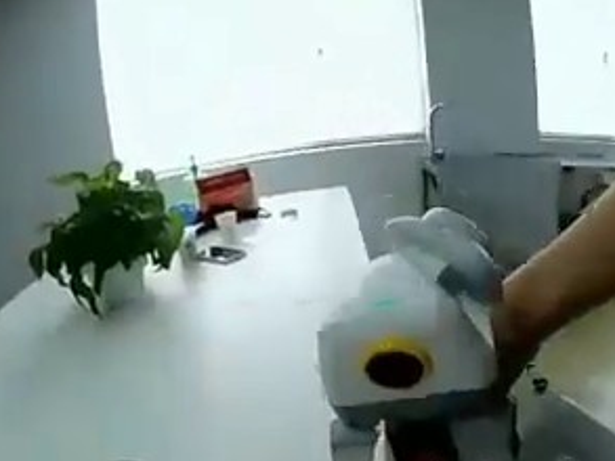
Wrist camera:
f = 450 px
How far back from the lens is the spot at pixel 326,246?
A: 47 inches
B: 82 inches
A
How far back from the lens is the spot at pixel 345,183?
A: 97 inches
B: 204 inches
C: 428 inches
A
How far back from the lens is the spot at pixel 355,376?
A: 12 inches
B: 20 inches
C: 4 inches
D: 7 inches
D
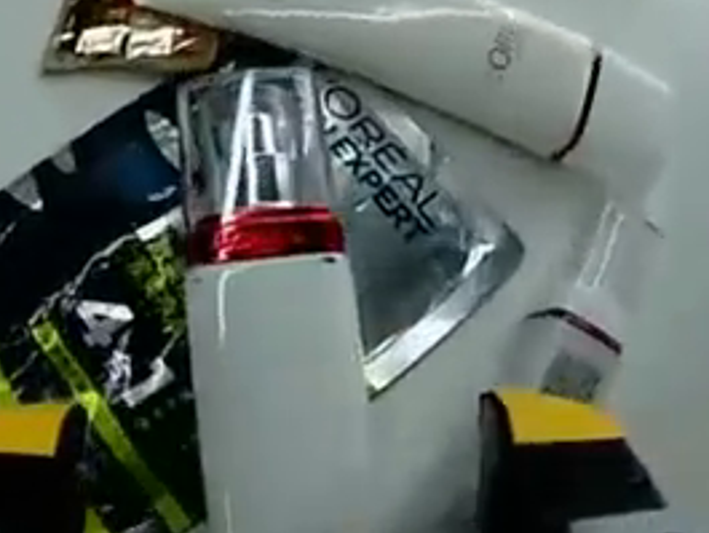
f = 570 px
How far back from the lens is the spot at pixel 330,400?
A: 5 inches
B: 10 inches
A
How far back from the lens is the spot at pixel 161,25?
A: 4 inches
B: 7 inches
B
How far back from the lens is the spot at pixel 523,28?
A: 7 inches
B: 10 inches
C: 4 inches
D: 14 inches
A
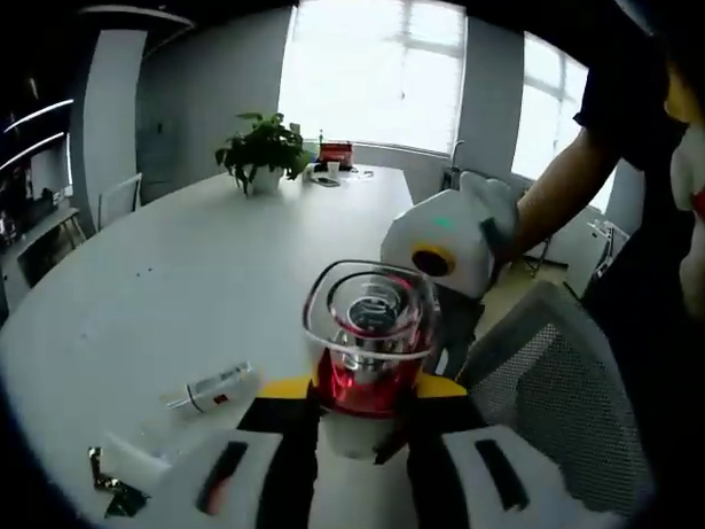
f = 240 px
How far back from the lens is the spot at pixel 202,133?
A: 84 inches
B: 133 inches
A
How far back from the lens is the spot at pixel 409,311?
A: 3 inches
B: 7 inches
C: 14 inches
A
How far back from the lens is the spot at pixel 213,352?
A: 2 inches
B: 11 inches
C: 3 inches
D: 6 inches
B
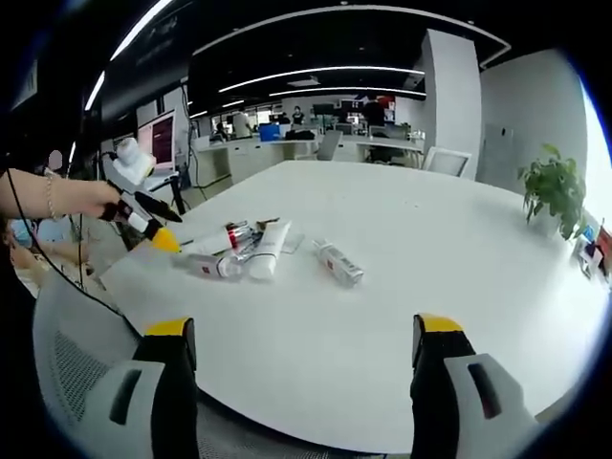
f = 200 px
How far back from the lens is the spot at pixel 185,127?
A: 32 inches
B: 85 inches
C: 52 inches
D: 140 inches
D
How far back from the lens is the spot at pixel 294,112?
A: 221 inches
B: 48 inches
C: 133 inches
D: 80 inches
A
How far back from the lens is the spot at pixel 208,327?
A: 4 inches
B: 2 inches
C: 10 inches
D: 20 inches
C
